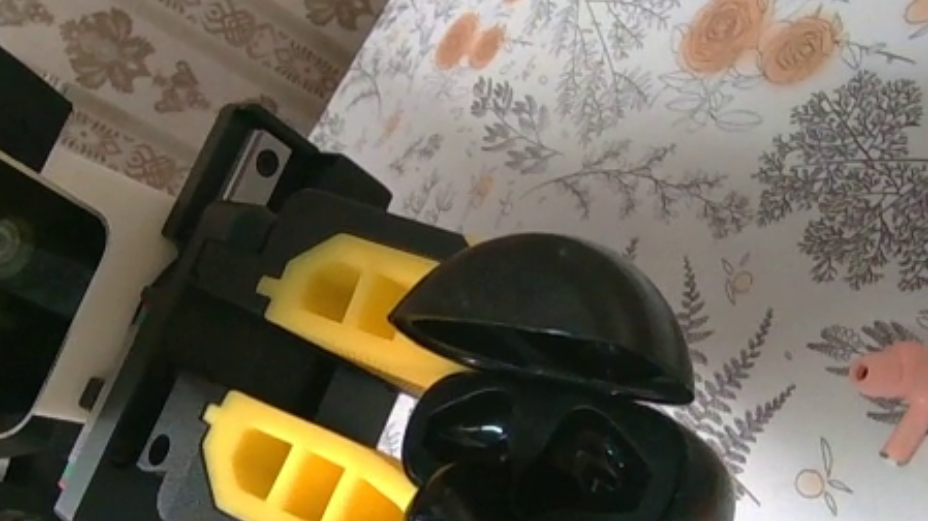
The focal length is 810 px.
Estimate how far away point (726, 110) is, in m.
0.306
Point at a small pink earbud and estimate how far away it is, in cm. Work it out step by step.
Position in the image: (893, 391)
Endpoints: (888, 348), (925, 436)
Size in the image = √((925 − 888)² + (436 − 348)²) = 95 px
True size ≈ 2.5 cm
Depth = focal length × true size ÷ size in the image = 810 × 2.5 ÷ 95 = 21.3 cm
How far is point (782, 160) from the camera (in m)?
0.277
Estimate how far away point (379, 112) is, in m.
0.560
